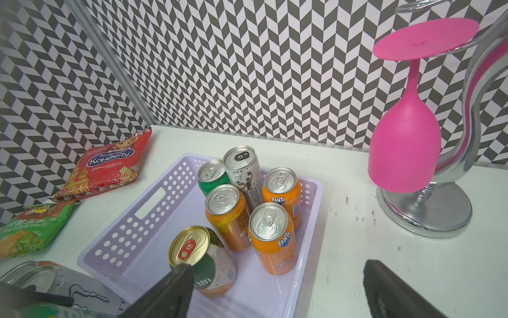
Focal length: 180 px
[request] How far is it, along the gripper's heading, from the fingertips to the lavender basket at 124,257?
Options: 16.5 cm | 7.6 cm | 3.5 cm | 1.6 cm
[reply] 16.5 cm
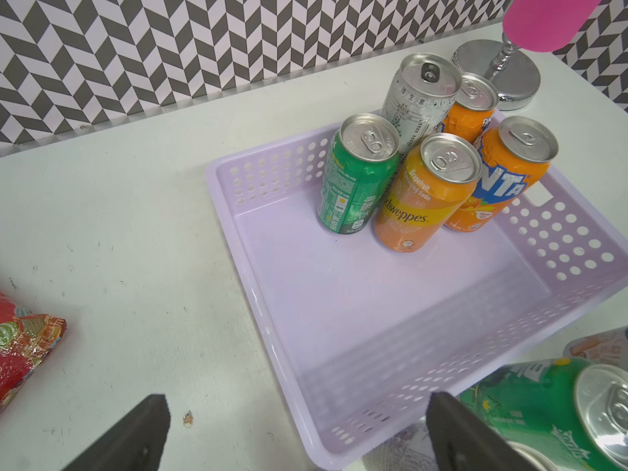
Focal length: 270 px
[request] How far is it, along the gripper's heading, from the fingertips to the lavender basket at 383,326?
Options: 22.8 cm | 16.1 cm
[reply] 16.1 cm
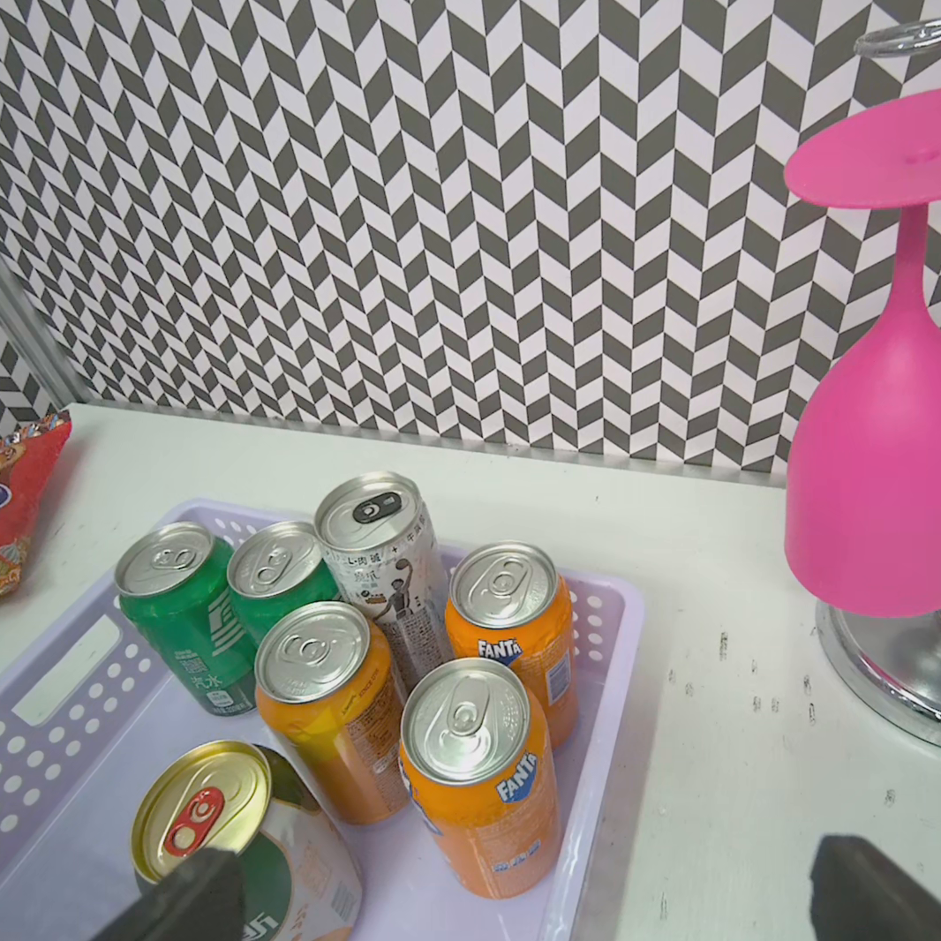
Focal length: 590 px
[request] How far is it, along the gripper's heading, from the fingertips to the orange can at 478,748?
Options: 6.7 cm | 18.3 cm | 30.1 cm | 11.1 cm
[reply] 11.1 cm
